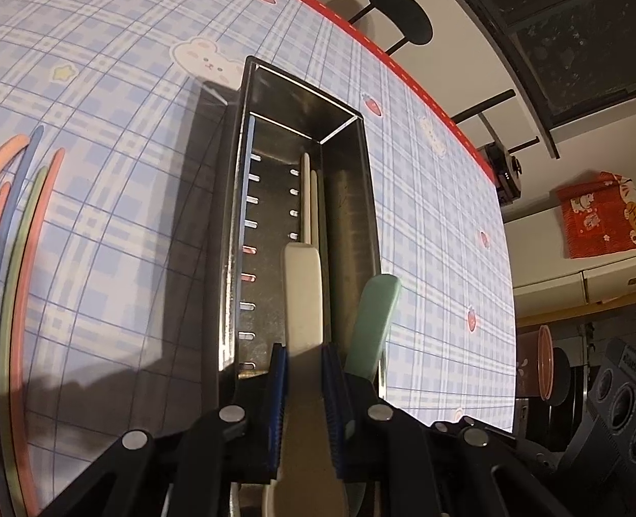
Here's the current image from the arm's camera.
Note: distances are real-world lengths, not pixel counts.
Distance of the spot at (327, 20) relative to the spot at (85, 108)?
around 345 mm
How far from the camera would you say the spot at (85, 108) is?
around 126 mm
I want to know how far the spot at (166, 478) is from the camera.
around 59 mm
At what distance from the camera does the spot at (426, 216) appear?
around 326 mm
